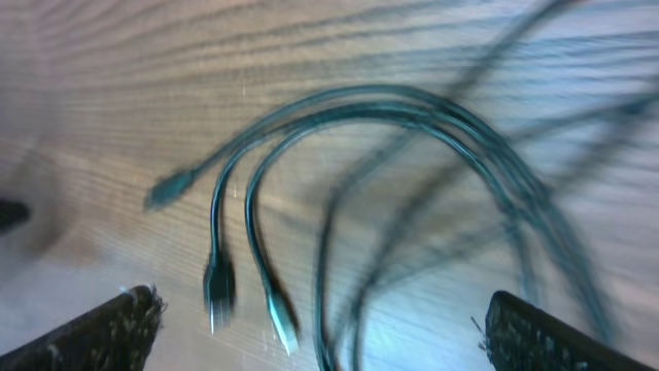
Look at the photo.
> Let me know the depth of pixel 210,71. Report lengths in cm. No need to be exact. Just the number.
17
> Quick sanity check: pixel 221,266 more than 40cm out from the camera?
no
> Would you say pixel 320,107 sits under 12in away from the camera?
yes
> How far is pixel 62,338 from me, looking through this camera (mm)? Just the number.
63
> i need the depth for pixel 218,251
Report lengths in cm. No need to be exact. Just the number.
19
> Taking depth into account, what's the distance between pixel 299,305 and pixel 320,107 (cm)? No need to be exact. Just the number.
10
